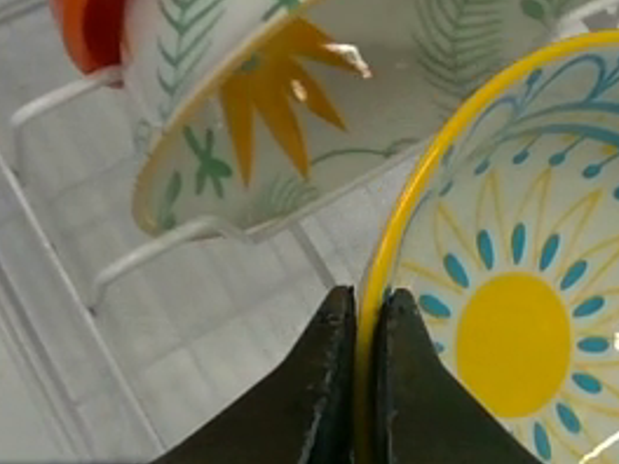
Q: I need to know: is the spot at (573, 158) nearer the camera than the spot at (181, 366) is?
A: Yes
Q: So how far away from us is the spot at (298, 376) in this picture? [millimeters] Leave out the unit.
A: 106
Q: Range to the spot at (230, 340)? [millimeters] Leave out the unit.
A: 452
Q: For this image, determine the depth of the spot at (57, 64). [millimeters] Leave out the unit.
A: 476
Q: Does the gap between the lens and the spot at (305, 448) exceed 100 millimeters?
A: No
